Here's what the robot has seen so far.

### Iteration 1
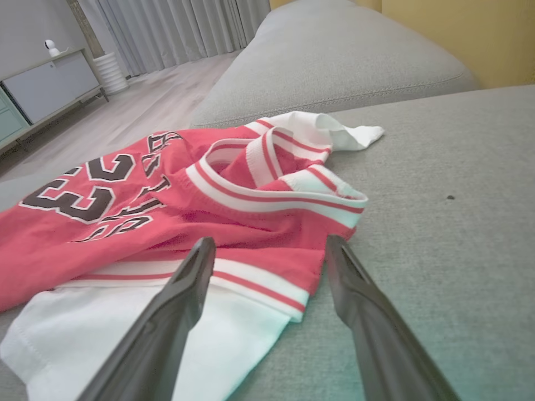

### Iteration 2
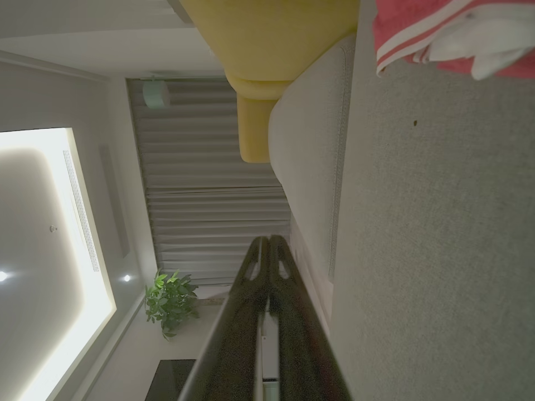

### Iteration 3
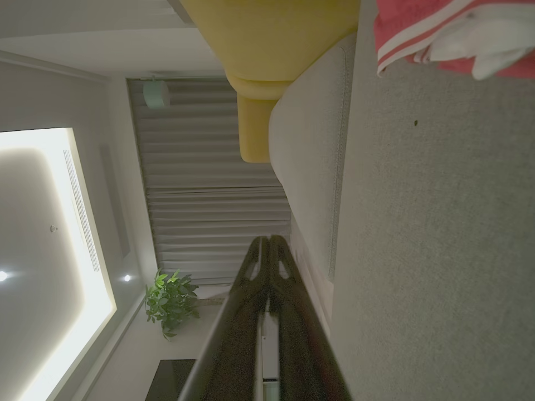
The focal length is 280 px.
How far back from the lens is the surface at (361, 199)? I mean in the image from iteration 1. 0.152 m
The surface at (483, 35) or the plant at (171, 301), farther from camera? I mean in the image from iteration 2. the plant at (171, 301)
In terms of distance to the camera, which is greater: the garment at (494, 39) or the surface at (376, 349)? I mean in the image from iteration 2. the surface at (376, 349)
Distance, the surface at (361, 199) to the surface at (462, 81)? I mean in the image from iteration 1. 0.463 m
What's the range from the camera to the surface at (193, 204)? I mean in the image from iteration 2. 3.869 m
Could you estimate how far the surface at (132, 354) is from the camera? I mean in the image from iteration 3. 2.944 m
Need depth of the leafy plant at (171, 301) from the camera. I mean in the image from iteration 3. 3.285 m
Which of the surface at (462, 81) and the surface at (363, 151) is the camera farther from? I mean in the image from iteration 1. the surface at (462, 81)
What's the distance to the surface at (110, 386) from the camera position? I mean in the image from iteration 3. 2.560 m
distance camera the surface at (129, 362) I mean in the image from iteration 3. 2.840 m
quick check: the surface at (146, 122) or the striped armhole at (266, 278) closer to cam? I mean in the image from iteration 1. the striped armhole at (266, 278)
